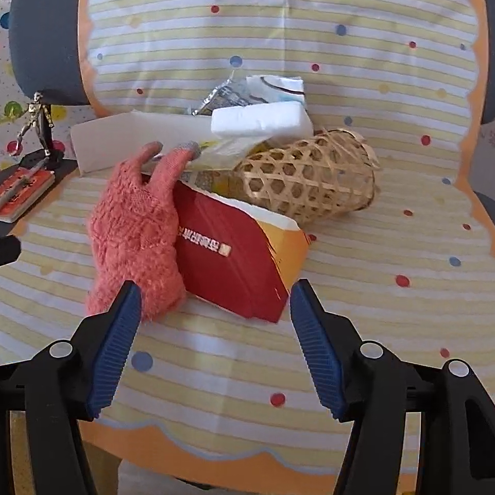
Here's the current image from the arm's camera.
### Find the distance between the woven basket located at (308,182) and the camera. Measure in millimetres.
255 mm

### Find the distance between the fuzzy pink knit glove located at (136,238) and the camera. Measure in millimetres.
239 mm

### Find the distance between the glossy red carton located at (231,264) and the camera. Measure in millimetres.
226 mm

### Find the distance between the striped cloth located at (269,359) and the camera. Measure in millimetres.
197 mm

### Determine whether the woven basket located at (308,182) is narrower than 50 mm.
no

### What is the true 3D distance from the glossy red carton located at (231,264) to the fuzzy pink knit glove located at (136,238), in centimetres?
7.6 cm

